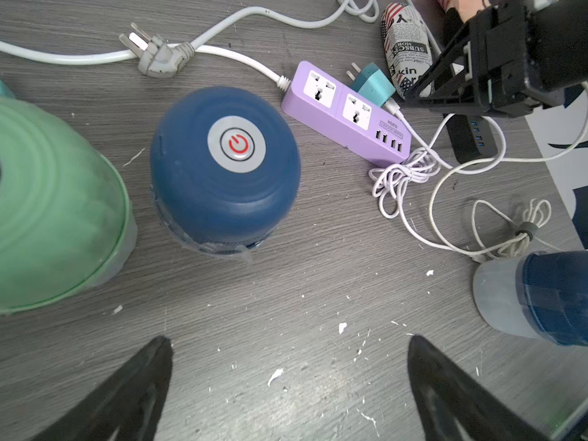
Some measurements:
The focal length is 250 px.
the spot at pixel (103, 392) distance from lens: 66 millimeters.
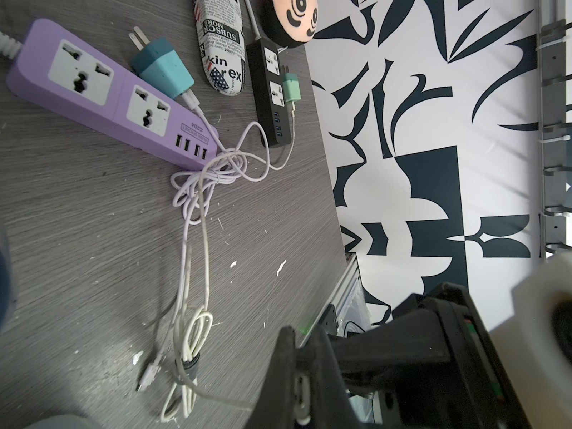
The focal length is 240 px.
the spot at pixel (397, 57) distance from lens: 533 millimeters.
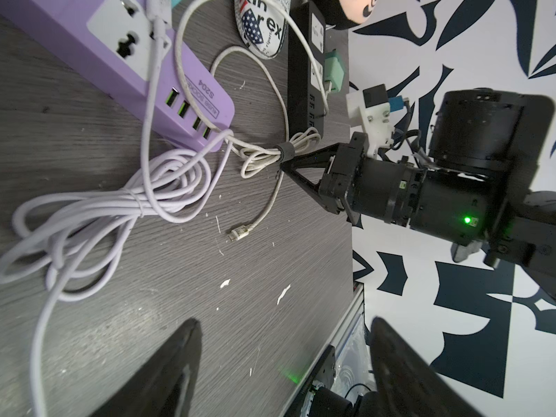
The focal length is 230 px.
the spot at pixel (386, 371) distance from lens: 80 millimeters.
